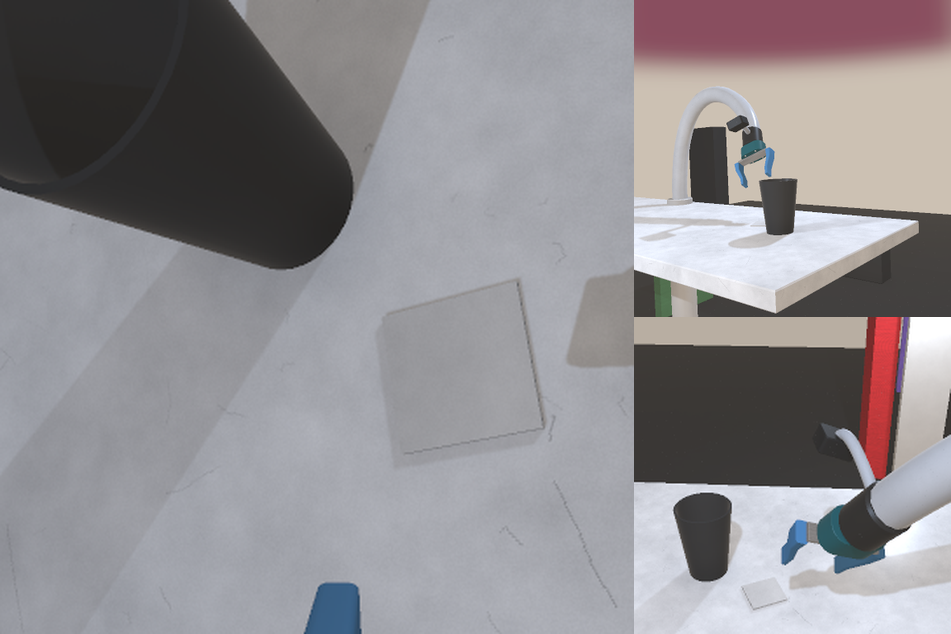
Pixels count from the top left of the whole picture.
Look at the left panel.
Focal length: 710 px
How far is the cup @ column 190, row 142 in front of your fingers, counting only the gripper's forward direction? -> 3.9 in
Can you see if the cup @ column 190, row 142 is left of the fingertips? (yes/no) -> yes
